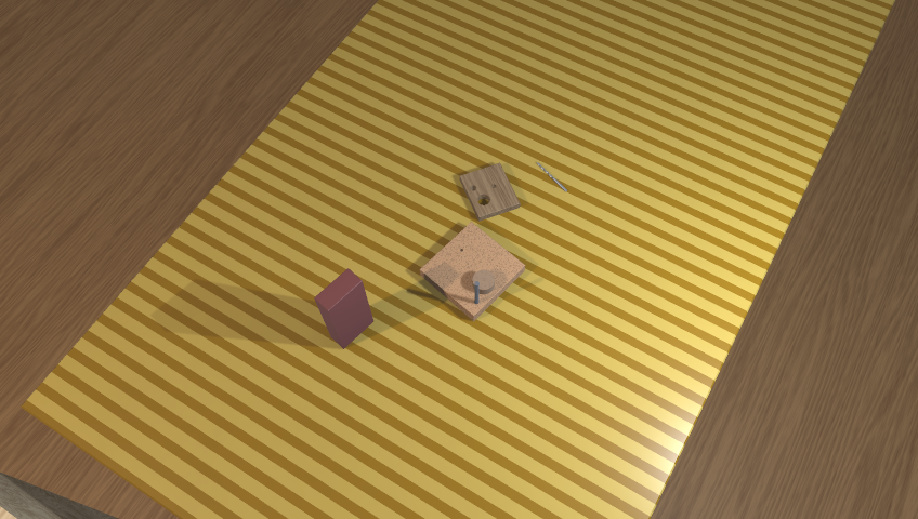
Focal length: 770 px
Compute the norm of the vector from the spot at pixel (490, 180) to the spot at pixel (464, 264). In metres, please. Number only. 0.137
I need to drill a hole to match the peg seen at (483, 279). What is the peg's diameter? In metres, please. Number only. 0.028
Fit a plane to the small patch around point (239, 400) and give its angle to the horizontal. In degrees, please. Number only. 0
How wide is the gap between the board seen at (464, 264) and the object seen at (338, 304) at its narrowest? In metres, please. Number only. 0.086
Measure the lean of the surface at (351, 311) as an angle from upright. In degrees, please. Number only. 0
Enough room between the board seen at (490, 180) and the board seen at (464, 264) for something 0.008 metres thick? yes
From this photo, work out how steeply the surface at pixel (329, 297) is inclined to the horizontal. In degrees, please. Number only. 0
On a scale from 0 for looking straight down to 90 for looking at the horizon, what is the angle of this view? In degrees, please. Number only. 27
